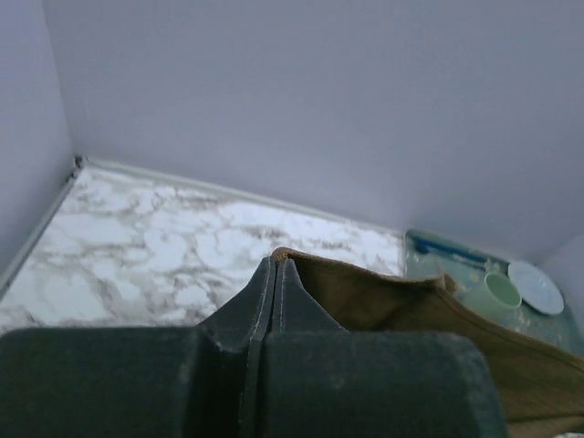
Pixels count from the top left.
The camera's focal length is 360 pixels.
Estimate the depth separation of the spot at pixel (x=387, y=203) relative to the spot at pixel (x=67, y=82).
19.0cm

Length of the straight line joining the spot at pixel (x=387, y=203) and the spot at pixel (x=212, y=125)?
42.2cm

Has the spot at pixel (x=212, y=125) got more than 100cm of space between it and the camera?
nope

